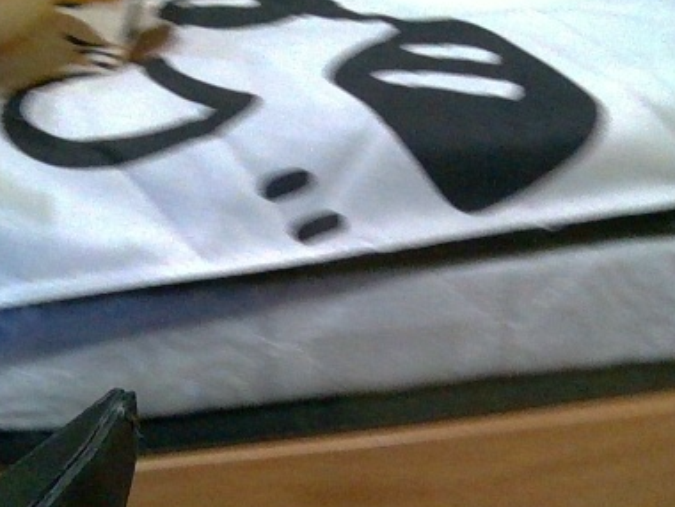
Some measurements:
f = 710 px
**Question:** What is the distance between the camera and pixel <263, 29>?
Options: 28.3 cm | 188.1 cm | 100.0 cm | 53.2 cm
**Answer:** 28.3 cm

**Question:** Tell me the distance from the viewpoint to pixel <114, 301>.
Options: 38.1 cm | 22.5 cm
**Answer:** 22.5 cm

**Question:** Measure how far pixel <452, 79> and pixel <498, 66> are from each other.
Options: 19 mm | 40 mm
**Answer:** 19 mm

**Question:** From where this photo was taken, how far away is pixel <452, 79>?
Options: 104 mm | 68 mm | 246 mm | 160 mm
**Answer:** 246 mm

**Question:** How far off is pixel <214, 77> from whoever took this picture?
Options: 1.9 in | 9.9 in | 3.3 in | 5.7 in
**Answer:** 9.9 in

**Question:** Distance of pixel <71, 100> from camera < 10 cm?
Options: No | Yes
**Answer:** No

